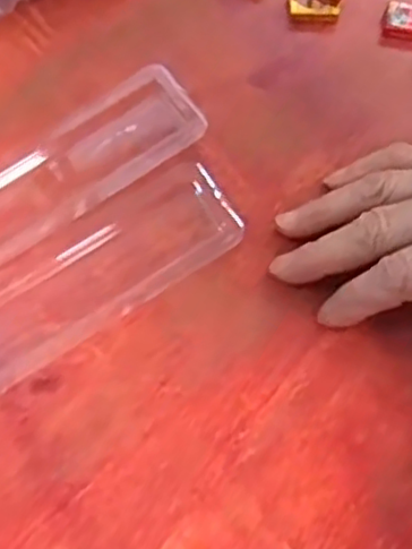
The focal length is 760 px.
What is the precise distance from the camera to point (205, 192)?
353mm

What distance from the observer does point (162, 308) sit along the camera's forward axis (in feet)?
1.137

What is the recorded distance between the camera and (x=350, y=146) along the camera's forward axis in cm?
36.6

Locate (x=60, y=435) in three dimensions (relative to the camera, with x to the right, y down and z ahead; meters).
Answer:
(-0.062, 0.068, 0.335)

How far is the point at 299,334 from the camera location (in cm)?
34.0

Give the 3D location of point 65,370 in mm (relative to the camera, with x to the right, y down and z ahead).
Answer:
(-62, 42, 341)

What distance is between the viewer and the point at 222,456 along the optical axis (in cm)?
33.0

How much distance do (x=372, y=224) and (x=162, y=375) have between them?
113 mm

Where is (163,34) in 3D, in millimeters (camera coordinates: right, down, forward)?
(-22, -122, 379)

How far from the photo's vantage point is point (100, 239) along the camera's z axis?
0.355 meters

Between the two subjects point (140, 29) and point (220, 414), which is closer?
point (220, 414)

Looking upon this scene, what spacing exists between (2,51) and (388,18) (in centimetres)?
19.6

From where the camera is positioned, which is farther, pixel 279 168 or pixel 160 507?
pixel 279 168

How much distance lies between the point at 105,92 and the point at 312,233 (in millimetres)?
124

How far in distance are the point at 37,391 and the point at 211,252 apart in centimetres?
9.7

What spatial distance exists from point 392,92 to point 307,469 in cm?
18.6

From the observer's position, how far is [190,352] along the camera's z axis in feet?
1.120

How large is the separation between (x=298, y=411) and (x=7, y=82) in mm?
211

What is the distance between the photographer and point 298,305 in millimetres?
343

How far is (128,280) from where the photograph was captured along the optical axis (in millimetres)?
351

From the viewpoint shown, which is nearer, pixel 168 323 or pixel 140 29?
pixel 168 323
